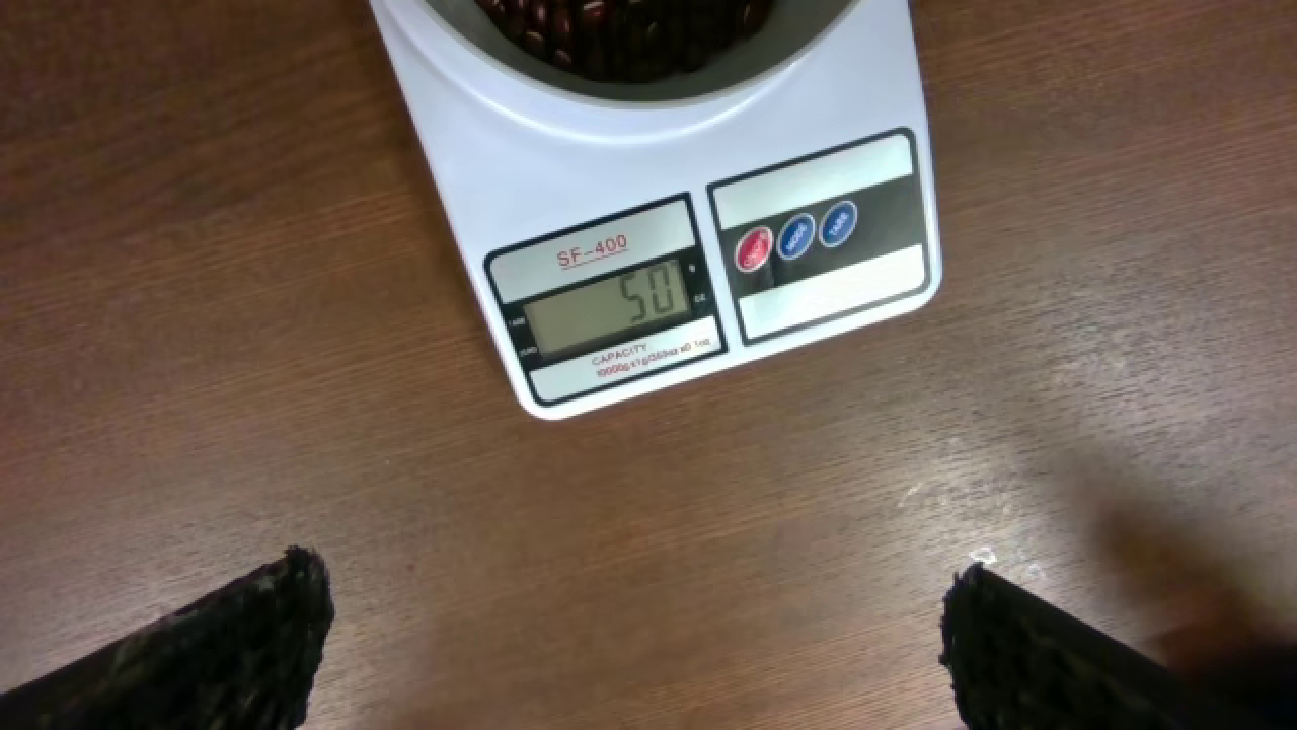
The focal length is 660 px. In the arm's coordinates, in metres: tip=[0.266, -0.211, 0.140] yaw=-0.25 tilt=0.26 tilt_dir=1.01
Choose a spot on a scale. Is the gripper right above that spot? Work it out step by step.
Scale: pixel (696, 230)
Spot straight below the gripper: (615, 384)
Gap right in the image: about 0.026 m
Gap up in the image: about 0.052 m
Image right, in the arm's axes = (cos(yaw), sin(yaw)) = (cos(-0.25), sin(-0.25)) = (0.969, -0.247)
Image up, in the arm's axes = (-sin(yaw), cos(yaw)) = (0.247, 0.969)
Move = gap right * image right + gap up * image up = 0.026 * (0.969, -0.247) + 0.052 * (0.247, 0.969) = (0.038, 0.044) m
Goal = tip + move = (0.266, -0.211) + (0.038, 0.044) = (0.304, -0.167) m
Distance to move = sqrt(0.038^2 + 0.044^2) = 0.058 m
Lined up (within 0.02 m)? 0.058 >= 0.02, so no
